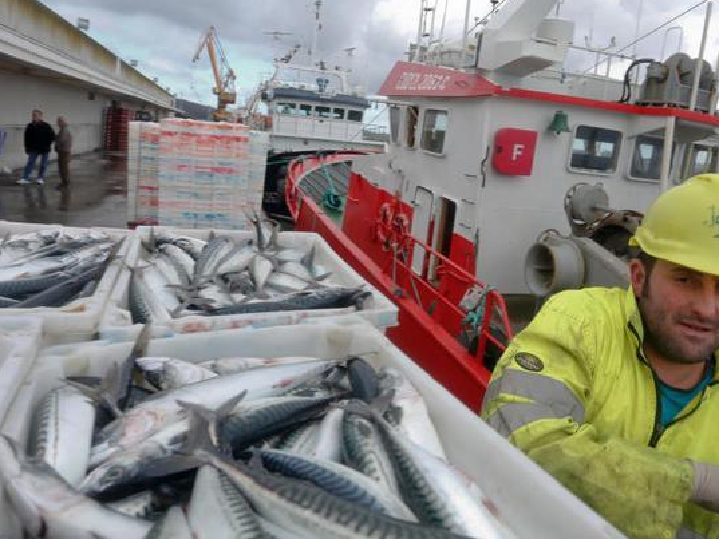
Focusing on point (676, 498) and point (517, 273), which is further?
point (517, 273)

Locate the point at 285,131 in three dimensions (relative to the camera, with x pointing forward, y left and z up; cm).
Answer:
(2498, 324, 636)

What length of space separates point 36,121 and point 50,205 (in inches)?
149

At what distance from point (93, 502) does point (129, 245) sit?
2.78 meters

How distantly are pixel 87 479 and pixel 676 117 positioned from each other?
580cm

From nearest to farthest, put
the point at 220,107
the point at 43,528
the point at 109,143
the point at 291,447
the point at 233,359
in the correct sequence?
the point at 43,528, the point at 291,447, the point at 233,359, the point at 109,143, the point at 220,107

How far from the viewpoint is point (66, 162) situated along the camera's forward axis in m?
15.5

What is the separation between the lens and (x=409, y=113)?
800cm

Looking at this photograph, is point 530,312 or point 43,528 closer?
point 43,528

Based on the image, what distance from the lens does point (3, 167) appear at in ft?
54.6

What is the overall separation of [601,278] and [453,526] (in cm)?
332

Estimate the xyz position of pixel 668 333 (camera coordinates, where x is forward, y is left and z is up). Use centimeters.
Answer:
(163, -101, -21)

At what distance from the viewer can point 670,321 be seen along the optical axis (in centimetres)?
162

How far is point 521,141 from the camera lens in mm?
5410

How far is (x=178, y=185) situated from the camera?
739 cm

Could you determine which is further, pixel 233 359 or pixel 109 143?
pixel 109 143

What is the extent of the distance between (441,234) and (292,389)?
501cm

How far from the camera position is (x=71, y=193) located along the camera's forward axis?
48.1ft

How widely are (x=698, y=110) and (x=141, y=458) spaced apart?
634 centimetres

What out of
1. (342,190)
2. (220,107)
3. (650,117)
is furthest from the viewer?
(220,107)

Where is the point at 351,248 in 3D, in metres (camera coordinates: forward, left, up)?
(7.22, 0.07, 0.29)

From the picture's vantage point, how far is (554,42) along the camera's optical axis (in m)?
5.57

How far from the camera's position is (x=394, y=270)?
5721mm
